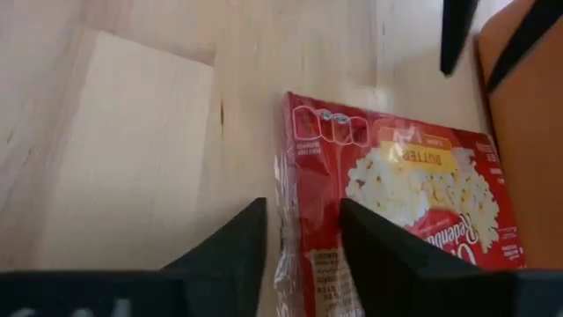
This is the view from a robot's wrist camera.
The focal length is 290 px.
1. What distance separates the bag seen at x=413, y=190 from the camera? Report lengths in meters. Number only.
0.132
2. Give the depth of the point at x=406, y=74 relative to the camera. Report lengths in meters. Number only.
0.174
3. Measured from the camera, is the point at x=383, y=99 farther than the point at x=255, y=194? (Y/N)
Y
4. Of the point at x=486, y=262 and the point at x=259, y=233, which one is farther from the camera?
point at x=486, y=262
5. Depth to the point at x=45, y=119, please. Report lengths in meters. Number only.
0.079
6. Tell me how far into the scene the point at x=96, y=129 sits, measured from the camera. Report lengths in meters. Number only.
0.085
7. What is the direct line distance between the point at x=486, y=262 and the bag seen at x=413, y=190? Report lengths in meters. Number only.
0.060
